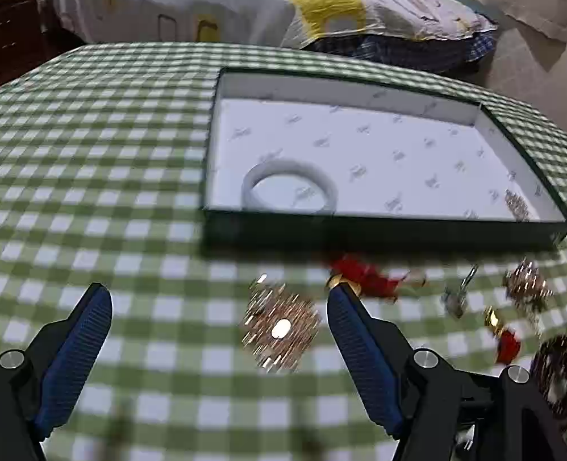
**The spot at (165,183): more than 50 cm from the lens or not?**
No.

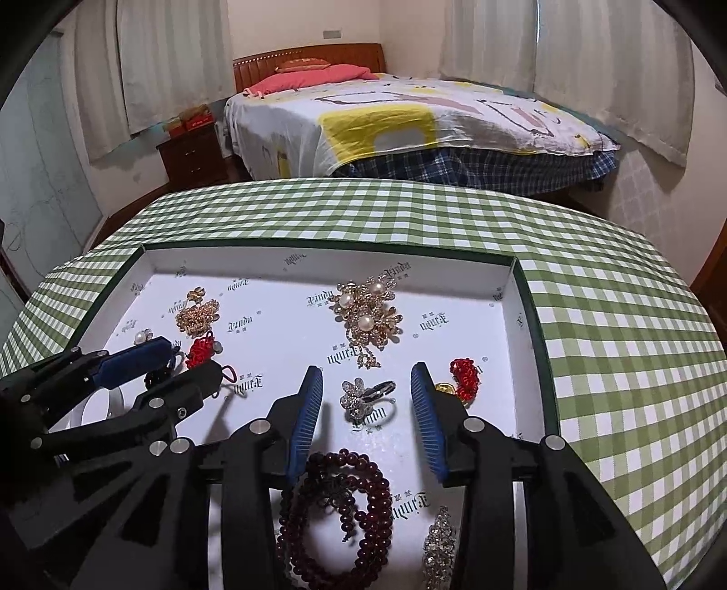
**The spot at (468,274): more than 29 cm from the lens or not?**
No.

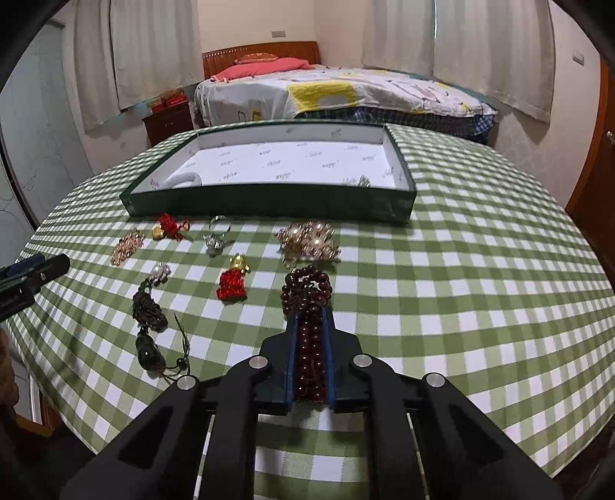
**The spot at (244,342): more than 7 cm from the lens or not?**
Yes.

